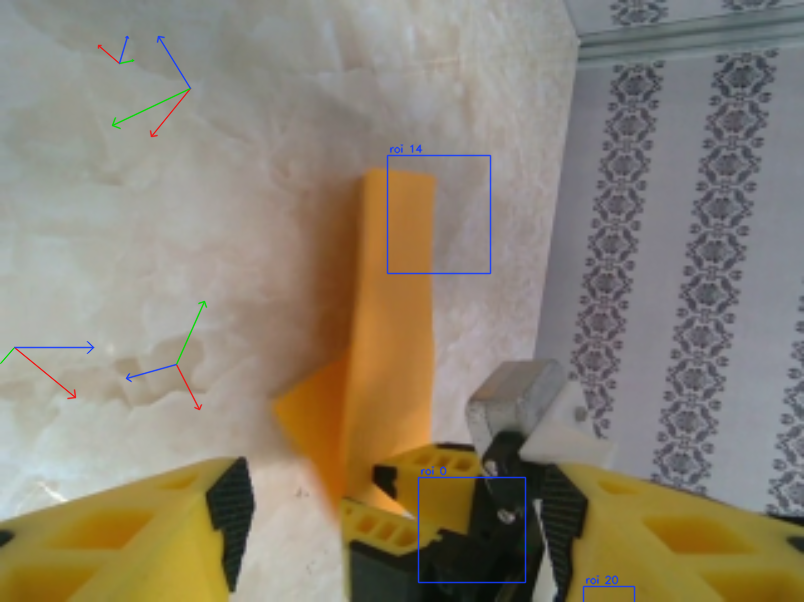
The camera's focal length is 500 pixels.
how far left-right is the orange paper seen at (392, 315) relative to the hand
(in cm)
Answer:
Left: 0.3 cm
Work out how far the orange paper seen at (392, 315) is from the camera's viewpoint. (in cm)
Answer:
29.7 cm
